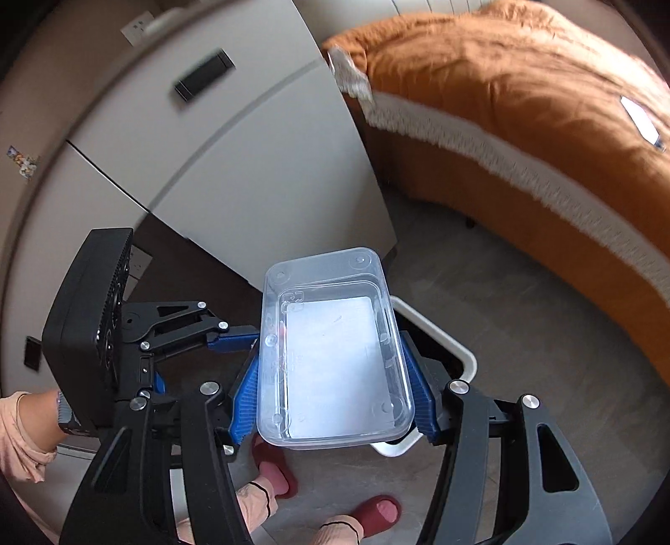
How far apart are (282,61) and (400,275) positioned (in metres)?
0.651

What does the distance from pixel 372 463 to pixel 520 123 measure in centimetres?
81.9

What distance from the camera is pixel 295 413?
0.263 ft

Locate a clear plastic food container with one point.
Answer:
[331,356]

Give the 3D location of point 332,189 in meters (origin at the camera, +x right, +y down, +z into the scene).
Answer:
(-0.003, -0.158, 0.456)

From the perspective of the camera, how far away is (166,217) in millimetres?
277

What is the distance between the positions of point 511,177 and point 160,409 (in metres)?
0.557

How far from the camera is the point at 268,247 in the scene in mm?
428

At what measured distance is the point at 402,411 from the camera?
7.6 centimetres

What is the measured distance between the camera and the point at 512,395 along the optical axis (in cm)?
49.1

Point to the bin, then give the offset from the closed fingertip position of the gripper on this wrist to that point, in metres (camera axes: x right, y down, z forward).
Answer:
(452,348), offset (0.182, 0.076, 0.228)

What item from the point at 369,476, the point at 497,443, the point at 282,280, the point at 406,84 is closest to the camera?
the point at 282,280

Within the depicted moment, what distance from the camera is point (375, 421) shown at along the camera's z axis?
75mm

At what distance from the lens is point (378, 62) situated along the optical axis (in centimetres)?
43.0

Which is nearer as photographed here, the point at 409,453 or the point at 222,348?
the point at 222,348

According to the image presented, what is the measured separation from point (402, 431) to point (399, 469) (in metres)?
0.646

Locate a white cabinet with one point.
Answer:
[230, 138]

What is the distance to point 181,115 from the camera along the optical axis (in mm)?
218

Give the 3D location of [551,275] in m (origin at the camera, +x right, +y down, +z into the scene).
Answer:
(0.648, 0.000, 0.565)

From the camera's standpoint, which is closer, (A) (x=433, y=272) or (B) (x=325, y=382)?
(B) (x=325, y=382)

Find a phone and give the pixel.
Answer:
(641,118)
